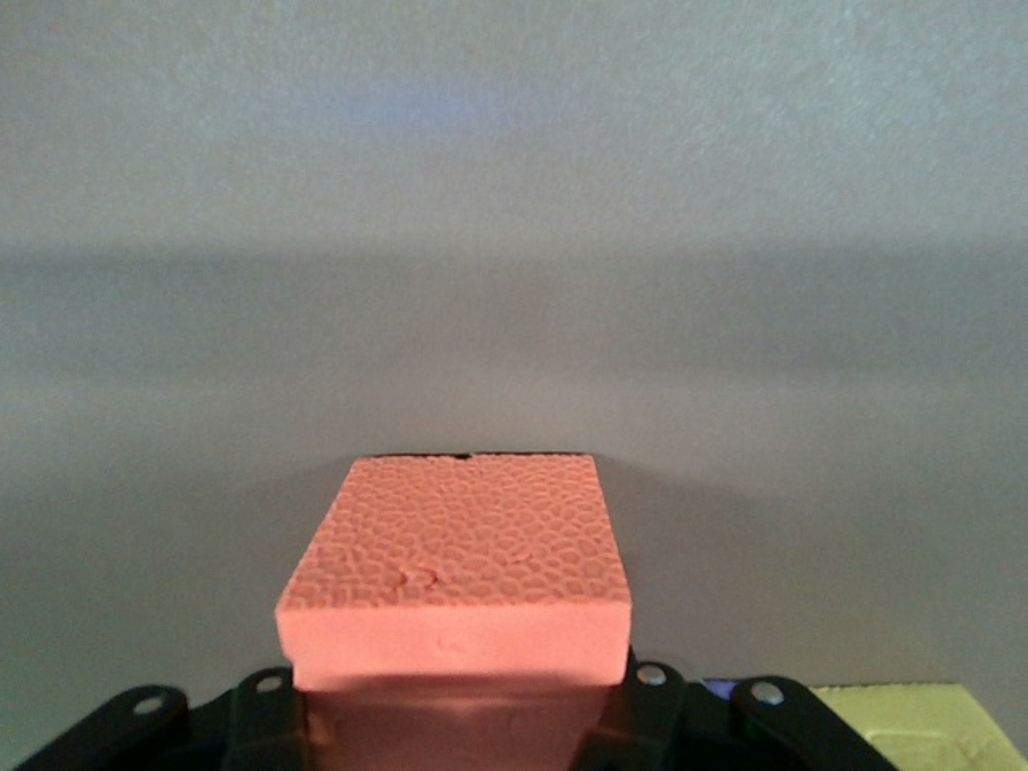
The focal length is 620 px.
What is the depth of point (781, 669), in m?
0.18
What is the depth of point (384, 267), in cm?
14.5
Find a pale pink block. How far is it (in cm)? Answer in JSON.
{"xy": [473, 569], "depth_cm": 11.4}
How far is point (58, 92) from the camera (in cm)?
13.3
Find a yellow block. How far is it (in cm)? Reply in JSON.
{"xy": [934, 726], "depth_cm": 17.0}
